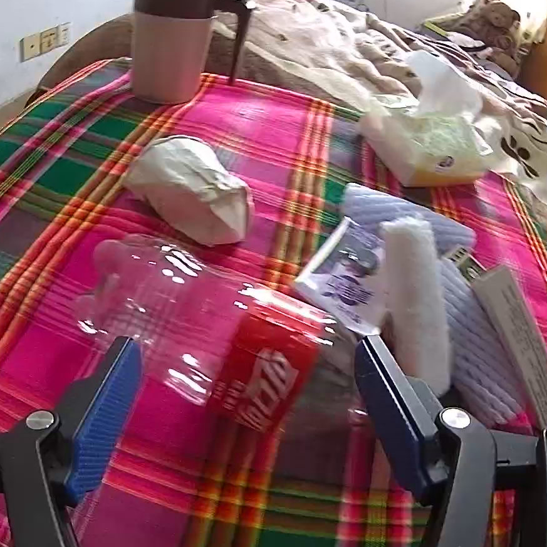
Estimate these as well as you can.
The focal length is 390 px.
Against the purple-printed packet at (343, 277), is the crumpled paper wad at (192, 190) positioned right or left in this shot?
left
Is the crumpled paper wad at (192, 190) too big across to fit between gripper fingers set to 120 mm?
no
With the crumpled paper wad at (192, 190) as the fixed target, is the purple-printed packet at (343, 277) moved down or up in the image?
up
